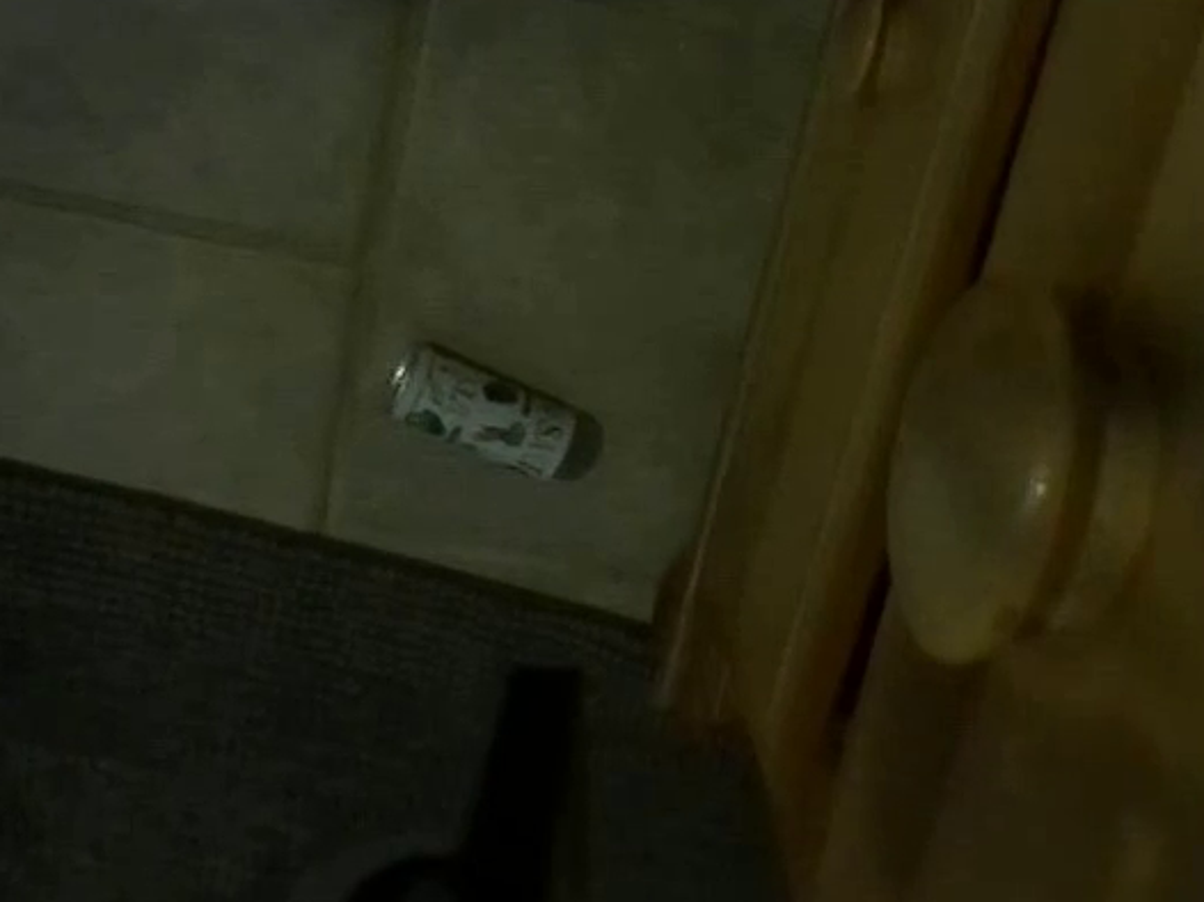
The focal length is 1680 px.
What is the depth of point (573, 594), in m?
0.972
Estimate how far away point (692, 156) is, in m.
0.881
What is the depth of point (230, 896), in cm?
100.6
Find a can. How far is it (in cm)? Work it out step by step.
Pixel: (456, 401)
Opposite edges: (392, 373), (591, 460)
Size in pixels = sqrt((591 - 392)**2 + (460 - 373)**2) = 217 px
Real size ~ 12.0 cm
Distance = focal length * real size / size in pixels = 1680 * 12.0 / 217 = 92.9 cm
